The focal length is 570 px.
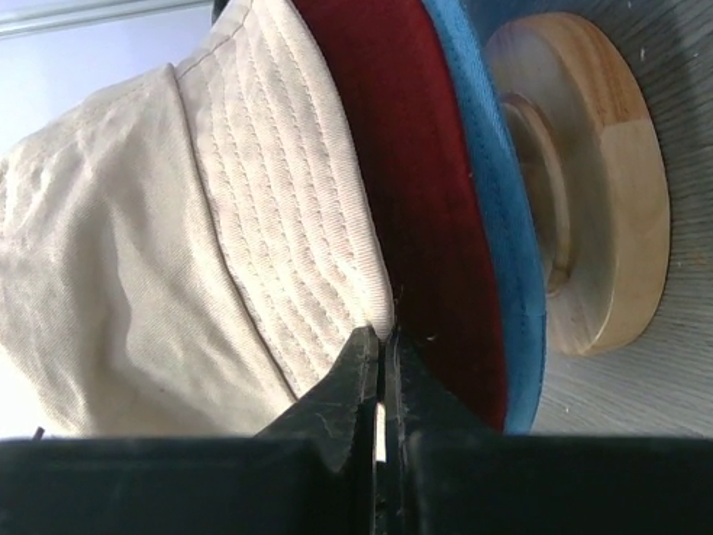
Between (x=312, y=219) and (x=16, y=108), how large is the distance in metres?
0.961

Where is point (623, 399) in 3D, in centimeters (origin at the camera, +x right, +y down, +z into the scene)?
(12.2, 6.0, 25.1)

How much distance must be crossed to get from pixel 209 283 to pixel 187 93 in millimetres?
62

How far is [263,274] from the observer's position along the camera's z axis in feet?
0.551

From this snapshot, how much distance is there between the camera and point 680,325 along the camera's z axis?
0.197 m

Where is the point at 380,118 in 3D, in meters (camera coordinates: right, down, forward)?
(0.006, -0.039, 0.149)

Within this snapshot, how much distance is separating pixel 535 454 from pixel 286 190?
0.132m

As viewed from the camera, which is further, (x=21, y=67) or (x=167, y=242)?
(x=21, y=67)

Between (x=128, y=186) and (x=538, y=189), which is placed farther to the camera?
(x=538, y=189)

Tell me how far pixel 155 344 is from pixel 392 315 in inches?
3.46

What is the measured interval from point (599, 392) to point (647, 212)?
0.391 ft

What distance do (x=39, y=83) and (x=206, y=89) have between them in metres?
0.904

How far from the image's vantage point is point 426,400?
0.093m

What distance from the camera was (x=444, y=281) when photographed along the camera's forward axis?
14.6 cm

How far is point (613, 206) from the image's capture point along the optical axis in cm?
19.0

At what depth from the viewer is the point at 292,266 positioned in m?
0.160

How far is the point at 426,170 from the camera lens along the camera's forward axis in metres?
0.143

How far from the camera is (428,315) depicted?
15.0cm

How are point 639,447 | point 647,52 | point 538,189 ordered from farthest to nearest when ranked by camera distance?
point 538,189 → point 647,52 → point 639,447

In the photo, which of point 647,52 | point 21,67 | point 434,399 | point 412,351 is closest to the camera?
point 434,399

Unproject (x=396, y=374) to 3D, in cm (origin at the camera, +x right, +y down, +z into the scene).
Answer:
(0.8, 2.0, 10.7)

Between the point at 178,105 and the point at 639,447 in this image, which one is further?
the point at 178,105

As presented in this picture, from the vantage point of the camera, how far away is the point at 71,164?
192 millimetres
